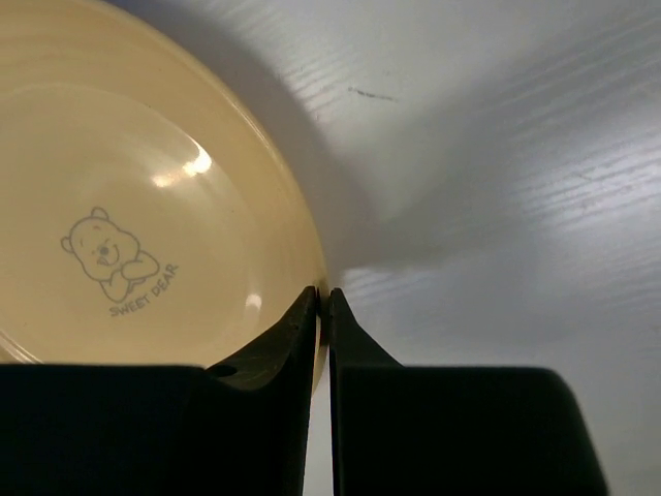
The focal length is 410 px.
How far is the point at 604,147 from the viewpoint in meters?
0.132

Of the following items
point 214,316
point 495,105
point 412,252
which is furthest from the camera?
point 214,316

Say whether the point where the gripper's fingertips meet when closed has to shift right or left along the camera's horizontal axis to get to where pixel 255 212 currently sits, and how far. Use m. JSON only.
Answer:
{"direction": "left", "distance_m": 0.026}

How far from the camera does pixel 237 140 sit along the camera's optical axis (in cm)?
14.4

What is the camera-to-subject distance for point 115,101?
0.469ft

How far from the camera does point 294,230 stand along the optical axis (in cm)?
15.5

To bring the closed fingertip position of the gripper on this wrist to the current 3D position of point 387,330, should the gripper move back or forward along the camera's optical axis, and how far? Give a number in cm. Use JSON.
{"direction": "forward", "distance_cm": 2.0}

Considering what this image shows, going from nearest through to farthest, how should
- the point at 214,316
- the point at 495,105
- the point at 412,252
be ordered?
the point at 495,105 < the point at 412,252 < the point at 214,316

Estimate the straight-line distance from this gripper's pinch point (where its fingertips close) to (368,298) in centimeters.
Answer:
2.3

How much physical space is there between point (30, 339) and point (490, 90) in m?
0.227

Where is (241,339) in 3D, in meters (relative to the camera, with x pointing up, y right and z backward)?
(-0.042, -0.043, -0.178)

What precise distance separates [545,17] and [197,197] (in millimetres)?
131

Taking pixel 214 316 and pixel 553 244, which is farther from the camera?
pixel 214 316

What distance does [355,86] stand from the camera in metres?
0.134

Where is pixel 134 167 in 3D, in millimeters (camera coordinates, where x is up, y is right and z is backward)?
(29, -78, -153)

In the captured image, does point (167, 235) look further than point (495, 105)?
Yes

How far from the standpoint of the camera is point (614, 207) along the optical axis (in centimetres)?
13.9

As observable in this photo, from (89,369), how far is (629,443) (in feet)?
0.725

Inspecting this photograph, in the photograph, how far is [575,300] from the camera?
6.07 inches

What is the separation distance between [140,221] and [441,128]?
0.393 ft

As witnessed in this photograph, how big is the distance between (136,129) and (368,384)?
0.147 m

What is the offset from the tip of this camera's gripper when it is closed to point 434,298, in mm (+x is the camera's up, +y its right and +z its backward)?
(-2, 43, -12)

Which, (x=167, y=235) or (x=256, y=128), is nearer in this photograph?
(x=256, y=128)

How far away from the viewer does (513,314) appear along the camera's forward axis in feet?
0.523

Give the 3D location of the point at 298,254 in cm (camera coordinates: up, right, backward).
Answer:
(-0.4, -1.6, -15.9)

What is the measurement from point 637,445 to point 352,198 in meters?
0.168

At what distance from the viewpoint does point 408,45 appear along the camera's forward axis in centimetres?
12.7
